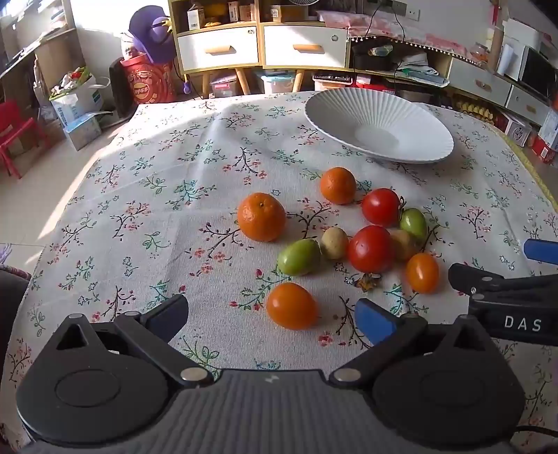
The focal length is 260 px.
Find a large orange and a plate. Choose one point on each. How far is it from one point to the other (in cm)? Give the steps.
Large orange: pixel (262, 218), depth ≈ 20.6 cm
Plate: pixel (382, 125), depth ≈ 33.3 cm
Offset across the image ≈ 22.9 cm
Depth offset = 33.3 - 20.6 = 12.7 cm
Distance = sqrt(offset across the image^2 + depth offset^2) = sqrt(22.9^2 + 12.7^2) = 26.2 cm
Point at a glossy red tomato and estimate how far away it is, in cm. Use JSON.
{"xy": [370, 253], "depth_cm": 18.5}
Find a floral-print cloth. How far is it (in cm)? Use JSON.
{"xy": [148, 229], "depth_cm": 24.2}
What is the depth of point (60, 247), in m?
0.233
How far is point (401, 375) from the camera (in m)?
0.055
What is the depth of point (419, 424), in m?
0.037
